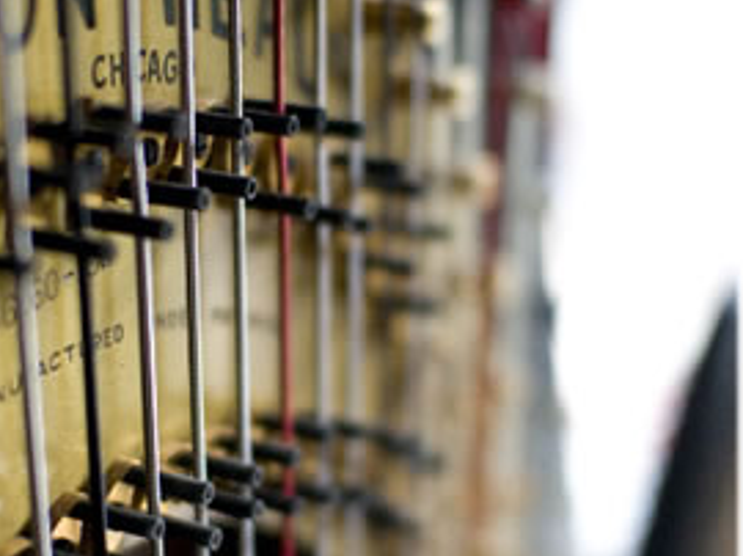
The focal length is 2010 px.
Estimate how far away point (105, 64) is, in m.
0.327
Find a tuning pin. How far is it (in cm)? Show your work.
Pixel: (414, 20)
Opposite edges: (367, 15), (449, 23)
Size in pixels = √((449 - 367)² + (23 - 15)²) = 82 px
Actual size ≈ 1.8 cm
Distance from the camera = focal length · actual size / size in pixels = 2010 · 1.8 / 82 = 44.1 cm
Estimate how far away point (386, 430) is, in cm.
49.2
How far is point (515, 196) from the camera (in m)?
0.593
